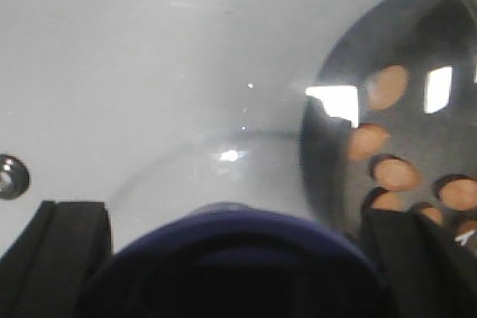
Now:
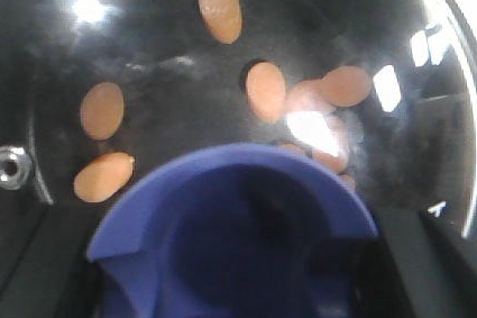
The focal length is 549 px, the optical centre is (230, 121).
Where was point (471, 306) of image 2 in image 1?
on the gripper
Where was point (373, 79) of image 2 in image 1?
out of view
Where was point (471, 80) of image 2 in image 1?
out of view
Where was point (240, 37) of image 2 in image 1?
out of view
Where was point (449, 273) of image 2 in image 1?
on the gripper
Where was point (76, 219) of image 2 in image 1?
on the gripper
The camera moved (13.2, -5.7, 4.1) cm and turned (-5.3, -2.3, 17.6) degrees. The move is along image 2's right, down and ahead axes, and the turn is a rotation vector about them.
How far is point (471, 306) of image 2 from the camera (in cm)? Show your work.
Same point in image 1: it moves with the camera, so can't triangulate
Estimated depth ≈ 8.4 cm
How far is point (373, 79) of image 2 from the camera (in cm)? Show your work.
Same point in image 1: out of view, so can't triangulate
Estimated depth ≈ 22.8 cm
